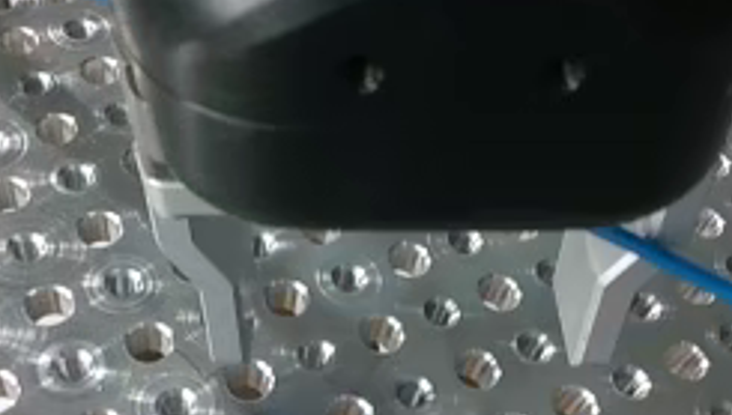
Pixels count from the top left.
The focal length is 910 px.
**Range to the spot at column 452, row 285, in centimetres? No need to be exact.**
Depth: 19 centimetres.

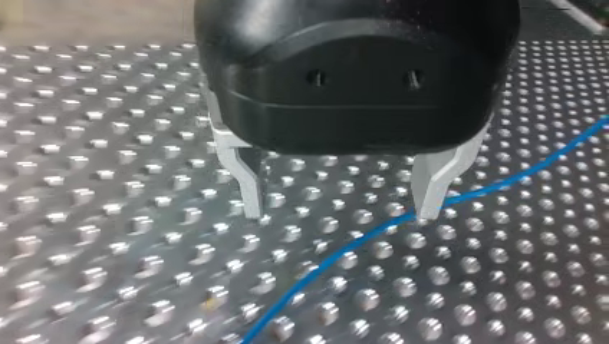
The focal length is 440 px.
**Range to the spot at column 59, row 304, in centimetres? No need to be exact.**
Depth: 15 centimetres.

